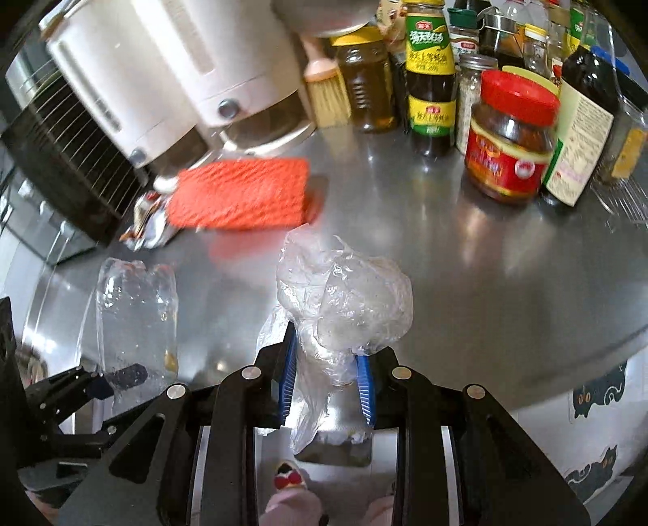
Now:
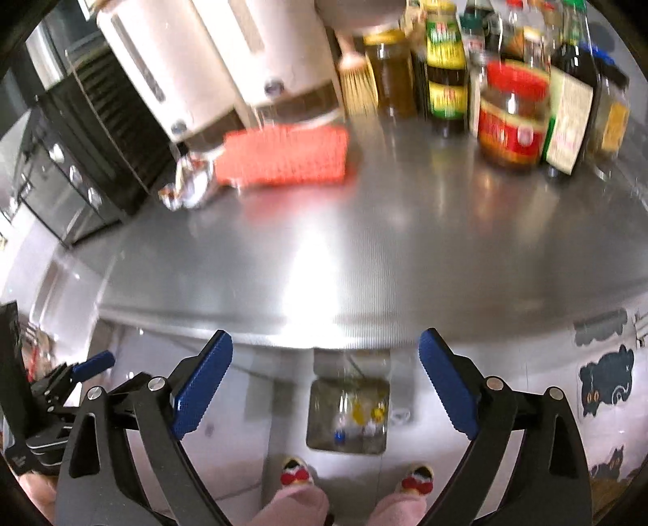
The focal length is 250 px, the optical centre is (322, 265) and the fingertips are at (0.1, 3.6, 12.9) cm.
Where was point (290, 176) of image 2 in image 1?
[244, 221]
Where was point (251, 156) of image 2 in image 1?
[202, 199]
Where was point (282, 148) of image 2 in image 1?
[234, 189]
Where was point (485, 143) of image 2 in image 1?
[475, 170]
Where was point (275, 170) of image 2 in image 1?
[227, 215]
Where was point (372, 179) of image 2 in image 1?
[341, 213]
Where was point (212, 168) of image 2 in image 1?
[166, 209]
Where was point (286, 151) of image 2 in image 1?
[239, 193]
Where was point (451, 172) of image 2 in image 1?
[433, 202]
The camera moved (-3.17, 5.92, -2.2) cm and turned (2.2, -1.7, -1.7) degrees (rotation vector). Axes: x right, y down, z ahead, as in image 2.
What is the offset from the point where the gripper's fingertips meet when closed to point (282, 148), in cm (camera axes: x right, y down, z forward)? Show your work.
Same point in image 1: (234, 189)
Lens distortion: too large to triangulate
Depth by eye ≈ 24.8 cm
Right of the camera ≈ -4.4 cm
Down from the camera ≈ -12.7 cm
From the fingertips = (right, down, depth) - fingertips = (-4.4, -12.7, 24.8) - (0.1, 3.6, 12.9) = (-4.5, -16.3, 11.9) cm
Would closing now pinch that exact spot? no
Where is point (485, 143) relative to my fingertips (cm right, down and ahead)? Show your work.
Same point in image 1: (475, 170)
Lens distortion: too large to triangulate
Depth by eye ≈ 20.7 cm
Right of the camera ≈ 18.0 cm
Down from the camera ≈ -13.5 cm
From the fingertips = (right, down, depth) - fingertips = (18.0, -13.5, 20.7) - (0.1, 3.6, 12.9) = (17.9, -17.1, 7.8) cm
Would closing now pinch that exact spot? no
